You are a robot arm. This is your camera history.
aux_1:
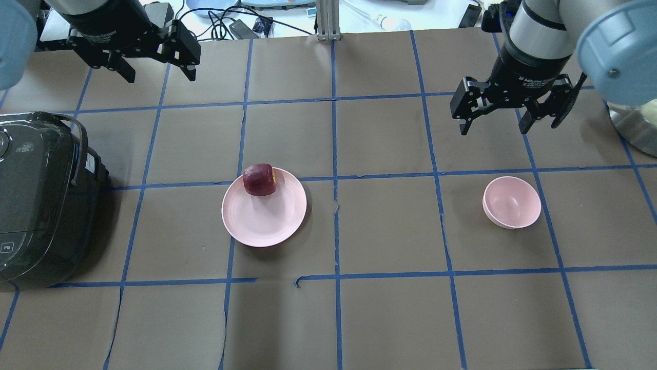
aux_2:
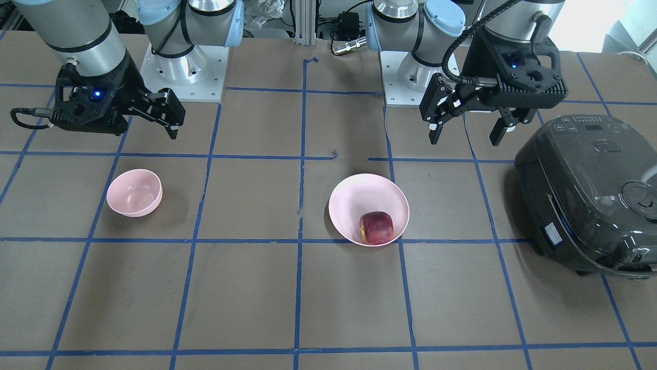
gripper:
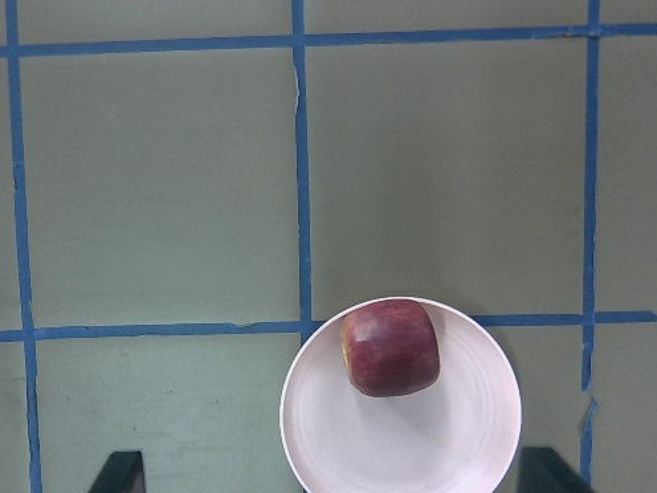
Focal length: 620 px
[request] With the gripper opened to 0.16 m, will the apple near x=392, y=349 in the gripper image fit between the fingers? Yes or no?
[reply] Yes.
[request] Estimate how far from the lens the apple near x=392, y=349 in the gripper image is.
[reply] Approximately 0.45 m.
